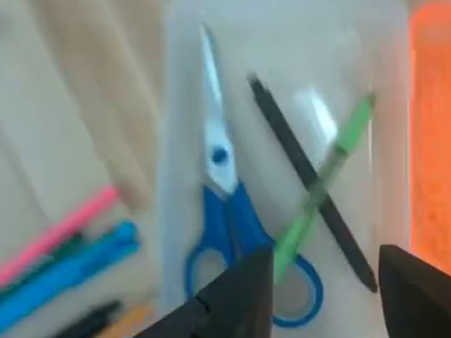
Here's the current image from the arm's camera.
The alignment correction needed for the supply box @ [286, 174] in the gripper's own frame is 11mm to the left and 24mm down.
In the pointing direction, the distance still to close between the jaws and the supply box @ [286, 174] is 143mm.
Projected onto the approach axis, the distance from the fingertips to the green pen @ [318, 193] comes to 138mm.
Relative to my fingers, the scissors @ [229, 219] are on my left.
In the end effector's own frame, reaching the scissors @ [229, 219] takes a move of 44mm to the left, 45mm down and 123mm forward.
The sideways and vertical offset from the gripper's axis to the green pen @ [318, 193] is 8mm to the right and 35mm down.
